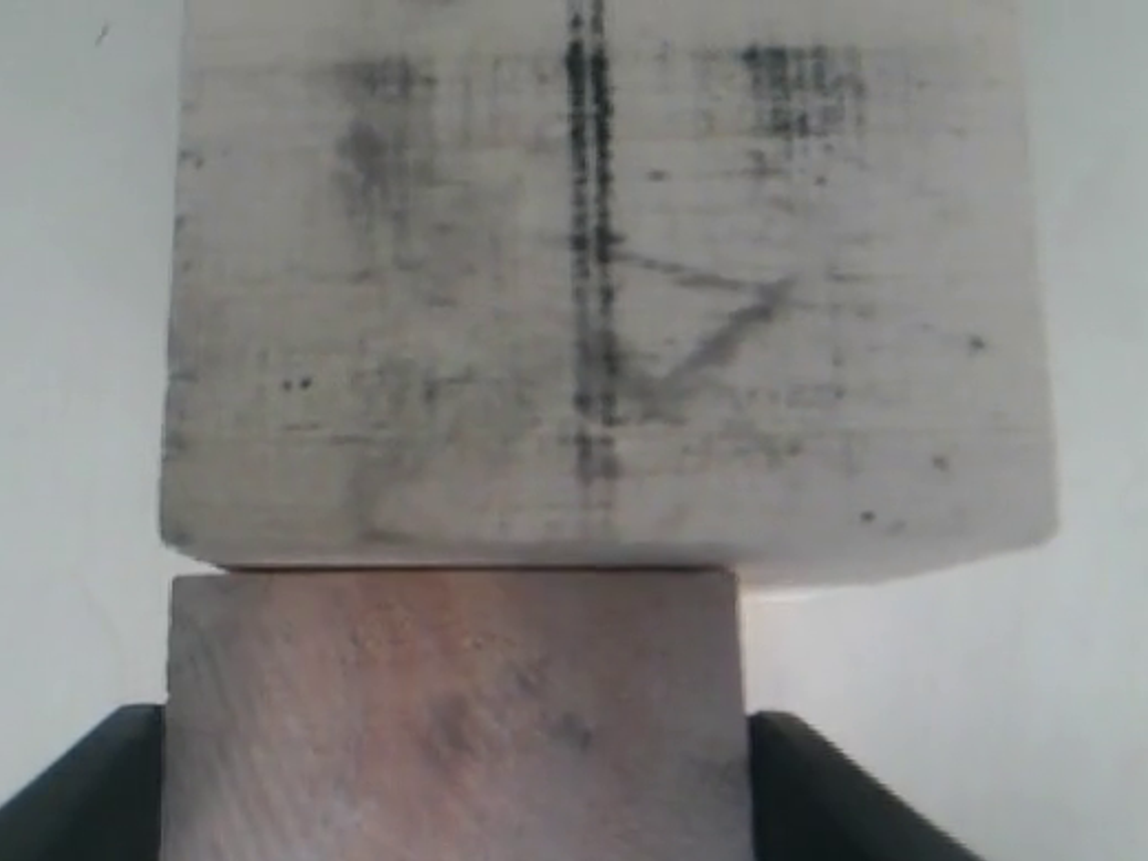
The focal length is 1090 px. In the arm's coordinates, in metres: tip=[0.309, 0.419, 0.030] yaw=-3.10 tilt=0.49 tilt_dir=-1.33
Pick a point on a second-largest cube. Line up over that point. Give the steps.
Second-largest cube: pixel (455, 817)
Going straight down, the gripper lands at: (475, 731)
Offset right in the picture ≈ 0.002 m
Offset up in the picture ≈ -0.001 m
Picture right, in the arm's axes = (cos(yaw), sin(yaw)) = (cos(-3.10), sin(-3.10)) = (-0.999, -0.042)
Picture up, in the arm's axes = (-sin(yaw), cos(yaw)) = (0.042, -0.999)
Move = offset right × picture right + offset up × picture up = 0.002 × (-0.999, -0.042) + (-0.001) × (0.042, -0.999) = (-0.002, 0.001) m
Goal = tip + move = (0.309, 0.419) + (-0.002, 0.001) = (0.307, 0.420) m
Distance to move = √((-0.002)² + 0.001²) = 0.002 m
Lined up before the move (within 0.02 m)? 0.002 < 0.02, so yes
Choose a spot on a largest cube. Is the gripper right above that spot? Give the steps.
Largest cube: pixel (599, 266)
Going straight down, the gripper lands at: (475, 731)
Offset right in the picture ≈ 0.015 m
Offset up in the picture ≈ 0.049 m
Picture right, in the arm's axes = (cos(yaw), sin(yaw)) = (cos(-3.10), sin(-3.10)) = (-0.999, -0.042)
Picture up, in the arm's axes = (-sin(yaw), cos(yaw)) = (0.042, -0.999)
Move = offset right × picture right + offset up × picture up = 0.015 × (-0.999, -0.042) + 0.049 × (0.042, -0.999) = (-0.013, -0.050) m
Goal = tip + move = (0.309, 0.419) + (-0.013, -0.050) = (0.296, 0.369) m
Distance to move = √((-0.013)² + (-0.050)²) = 0.052 m
Lined up (within 0.02 m)? 0.052 ≥ 0.02, so no
